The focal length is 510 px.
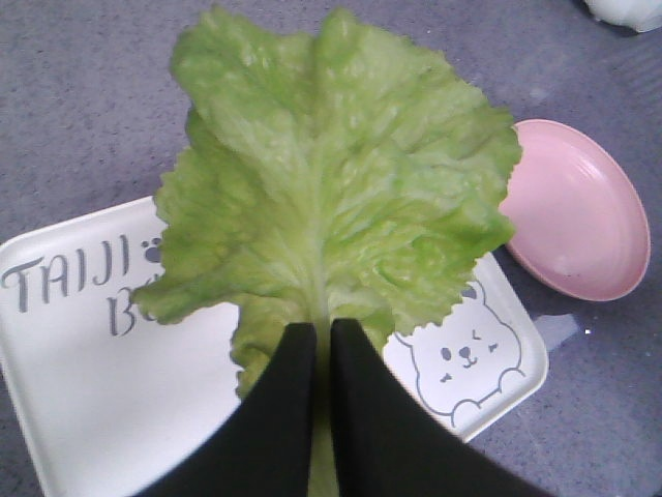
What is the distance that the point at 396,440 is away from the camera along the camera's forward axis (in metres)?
0.071

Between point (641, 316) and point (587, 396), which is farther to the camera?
point (641, 316)

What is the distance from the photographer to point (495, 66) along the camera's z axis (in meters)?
0.608

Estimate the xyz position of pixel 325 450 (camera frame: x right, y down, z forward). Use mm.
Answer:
(1, 51, 117)

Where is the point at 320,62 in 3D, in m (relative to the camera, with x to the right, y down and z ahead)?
(0.000, -0.051, 0.160)

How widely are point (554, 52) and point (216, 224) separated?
2.119 ft

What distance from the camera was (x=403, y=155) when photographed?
0.153m

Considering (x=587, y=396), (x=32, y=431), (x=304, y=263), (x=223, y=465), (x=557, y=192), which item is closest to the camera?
(x=223, y=465)

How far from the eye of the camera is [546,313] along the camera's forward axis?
0.486 m

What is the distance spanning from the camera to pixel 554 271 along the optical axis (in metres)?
0.502

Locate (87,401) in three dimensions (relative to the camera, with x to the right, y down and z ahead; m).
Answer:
(-0.146, 0.110, 0.327)

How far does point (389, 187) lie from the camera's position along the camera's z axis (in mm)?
147

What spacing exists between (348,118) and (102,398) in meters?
0.270

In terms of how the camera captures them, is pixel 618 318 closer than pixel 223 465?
No

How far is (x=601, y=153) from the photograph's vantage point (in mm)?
565

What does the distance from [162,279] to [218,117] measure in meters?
0.053

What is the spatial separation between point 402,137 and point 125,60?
1.175 ft

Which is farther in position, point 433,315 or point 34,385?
point 34,385

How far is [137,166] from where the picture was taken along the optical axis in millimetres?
404

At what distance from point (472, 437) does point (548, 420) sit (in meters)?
0.083

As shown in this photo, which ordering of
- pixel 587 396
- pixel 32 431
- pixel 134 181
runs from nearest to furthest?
pixel 32 431 < pixel 134 181 < pixel 587 396

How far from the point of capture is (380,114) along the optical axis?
158 mm

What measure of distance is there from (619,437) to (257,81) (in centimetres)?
47.7
